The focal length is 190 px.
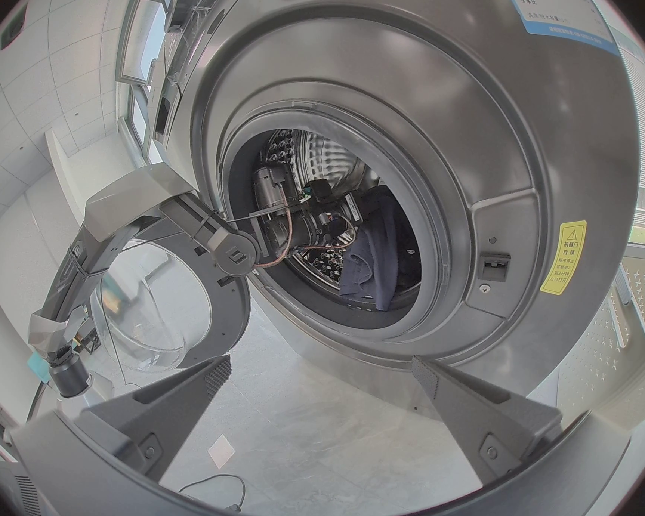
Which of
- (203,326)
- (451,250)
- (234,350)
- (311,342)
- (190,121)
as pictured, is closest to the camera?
(451,250)

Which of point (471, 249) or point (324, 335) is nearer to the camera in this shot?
point (471, 249)

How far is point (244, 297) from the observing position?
38.7 centimetres

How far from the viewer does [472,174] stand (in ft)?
0.297

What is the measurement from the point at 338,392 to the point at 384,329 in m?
0.390

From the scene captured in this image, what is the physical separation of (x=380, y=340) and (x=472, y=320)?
0.146m

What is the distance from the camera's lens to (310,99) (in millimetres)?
117

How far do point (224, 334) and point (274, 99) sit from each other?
1.482 feet

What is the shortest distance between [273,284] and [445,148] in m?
0.355

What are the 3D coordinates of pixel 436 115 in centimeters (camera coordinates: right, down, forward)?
(6.3, -7.8, 8.3)

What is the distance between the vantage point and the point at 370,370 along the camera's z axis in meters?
0.342

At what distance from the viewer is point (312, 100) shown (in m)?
0.117

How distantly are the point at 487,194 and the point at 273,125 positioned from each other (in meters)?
0.168

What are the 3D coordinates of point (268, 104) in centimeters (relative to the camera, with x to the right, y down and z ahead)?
(-4.5, -13.2, 13.5)

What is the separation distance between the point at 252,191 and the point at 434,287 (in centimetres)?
28.8

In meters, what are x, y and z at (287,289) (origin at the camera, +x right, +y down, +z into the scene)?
(-0.068, 0.061, 0.370)

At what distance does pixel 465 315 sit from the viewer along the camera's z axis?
14.9 cm

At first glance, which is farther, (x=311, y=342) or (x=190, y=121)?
(x=311, y=342)

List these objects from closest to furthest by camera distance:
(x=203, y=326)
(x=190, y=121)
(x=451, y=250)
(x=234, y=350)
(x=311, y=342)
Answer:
(x=451, y=250) < (x=190, y=121) < (x=203, y=326) < (x=311, y=342) < (x=234, y=350)

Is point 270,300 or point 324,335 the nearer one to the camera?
point 324,335

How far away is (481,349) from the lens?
0.494 feet

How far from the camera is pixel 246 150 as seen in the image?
7.79 inches

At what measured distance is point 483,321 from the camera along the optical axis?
0.138 meters
